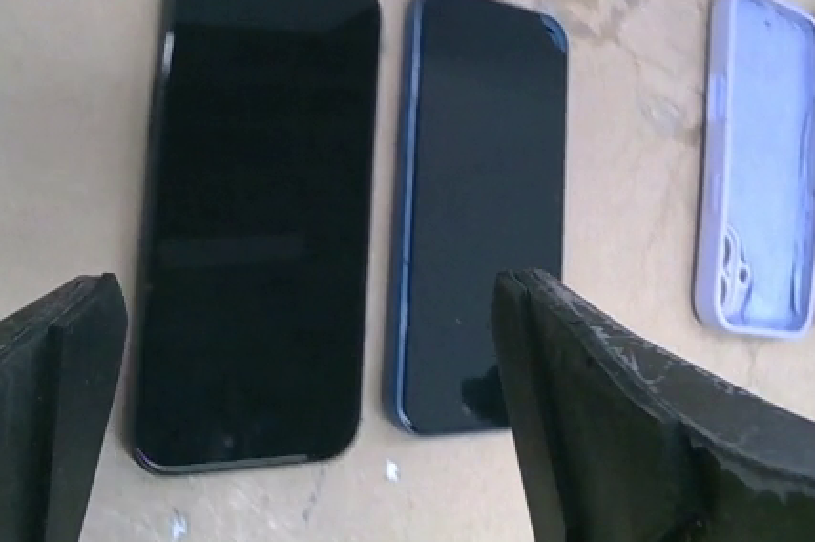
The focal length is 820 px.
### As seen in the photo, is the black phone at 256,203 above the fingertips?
yes

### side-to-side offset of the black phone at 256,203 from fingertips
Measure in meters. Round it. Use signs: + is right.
-0.02

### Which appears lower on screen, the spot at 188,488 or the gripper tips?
the spot at 188,488

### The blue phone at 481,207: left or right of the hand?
right

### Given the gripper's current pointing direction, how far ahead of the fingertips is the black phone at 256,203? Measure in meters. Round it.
0.07

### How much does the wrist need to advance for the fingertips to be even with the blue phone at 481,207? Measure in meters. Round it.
0.09

